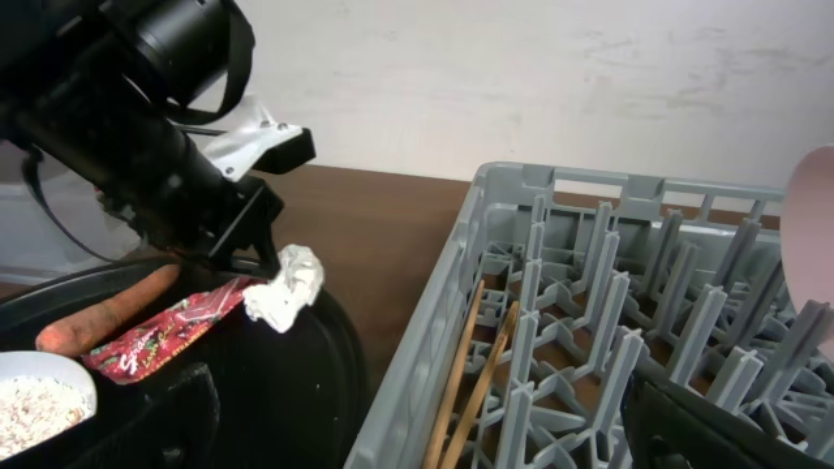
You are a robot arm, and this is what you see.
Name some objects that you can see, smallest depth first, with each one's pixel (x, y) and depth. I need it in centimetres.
wooden chopstick: [458, 439]; 24.1 cm
pink plate: [807, 220]; 25.2 cm
wooden chopstick: [443, 417]; 25.3 cm
white bowl: [68, 371]; 28.9 cm
black round tray: [297, 397]; 29.5 cm
orange carrot: [74, 335]; 31.2 cm
gray plastic dish rack: [607, 272]; 31.8 cm
red snack wrapper: [143, 349]; 32.0 cm

